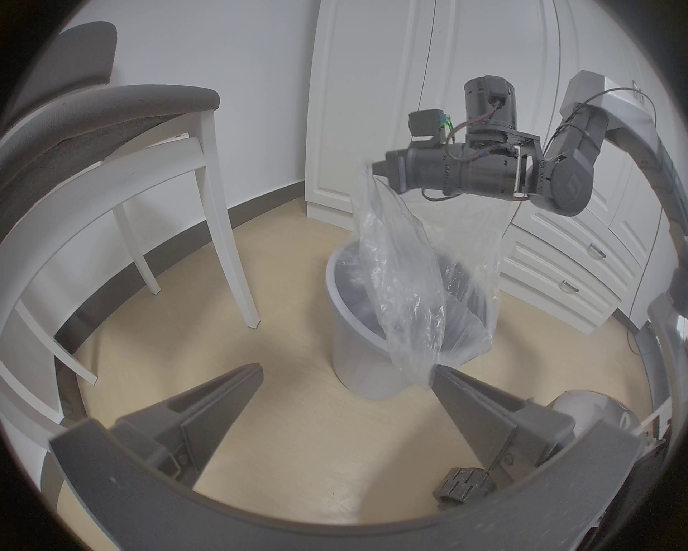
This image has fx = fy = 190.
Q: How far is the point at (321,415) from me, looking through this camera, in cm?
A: 29.0 cm.
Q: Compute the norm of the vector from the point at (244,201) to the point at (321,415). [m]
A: 0.834 m.
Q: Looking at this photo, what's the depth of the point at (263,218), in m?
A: 0.826 m.
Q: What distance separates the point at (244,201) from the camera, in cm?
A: 73.2 cm.
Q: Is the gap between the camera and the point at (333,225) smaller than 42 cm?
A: No.
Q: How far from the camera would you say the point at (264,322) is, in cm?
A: 42.6 cm.
